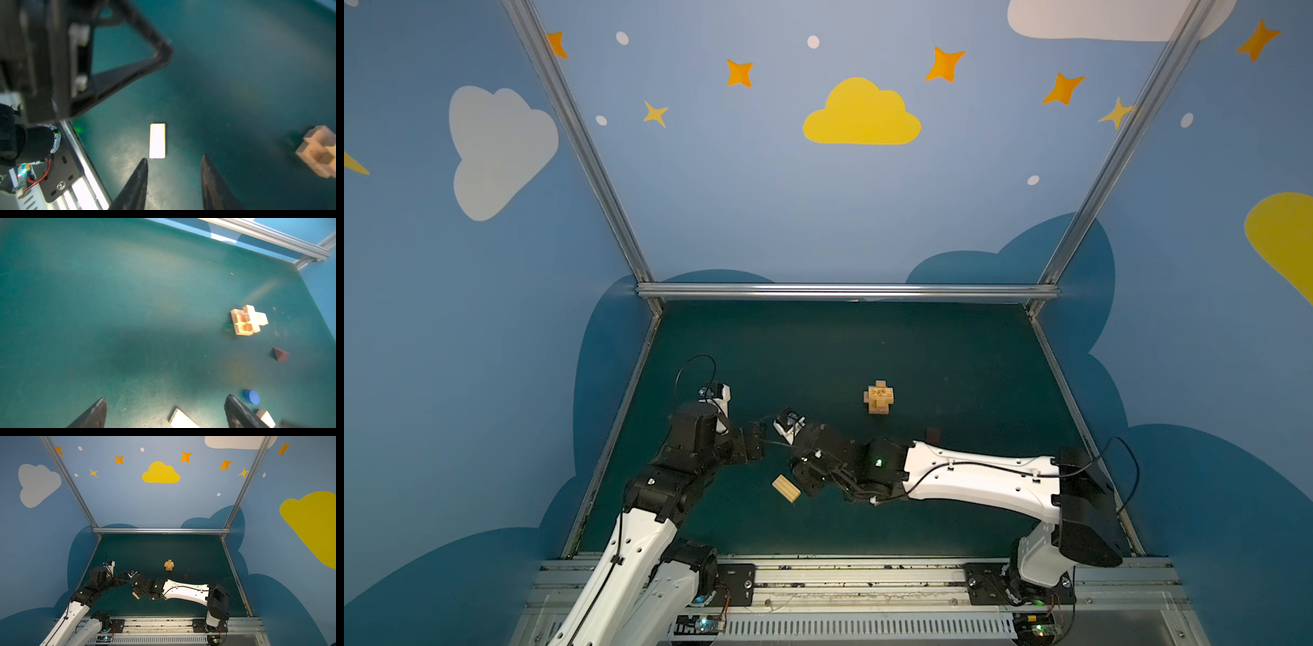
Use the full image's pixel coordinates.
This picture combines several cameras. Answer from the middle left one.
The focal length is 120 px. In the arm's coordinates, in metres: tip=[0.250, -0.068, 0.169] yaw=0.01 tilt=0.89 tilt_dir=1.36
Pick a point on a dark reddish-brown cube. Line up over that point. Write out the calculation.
Dark reddish-brown cube: at (280, 354)
Going straight down, the gripper lands at: (143, 393)
Error right in the image ~ 0.404 m
Error up in the image ~ 0.093 m
Image right, in the arm's axes = (cos(yaw), sin(yaw)) = (cos(0.01), sin(0.01)) = (1.000, 0.010)
Image up, in the arm's axes = (-sin(yaw), cos(yaw)) = (-0.010, 1.000)
Move = error right * image right + error up * image up = 0.404 * (1.000, 0.010) + 0.093 * (-0.010, 1.000) = (0.403, 0.097) m
Target = tip + move = (0.250, -0.068) + (0.403, 0.097) = (0.653, 0.029) m
Distance to move = sqrt(0.403**2 + 0.097**2) = 0.415 m
Lined up already (within 0.02 m)? 0.415 >= 0.02, so no
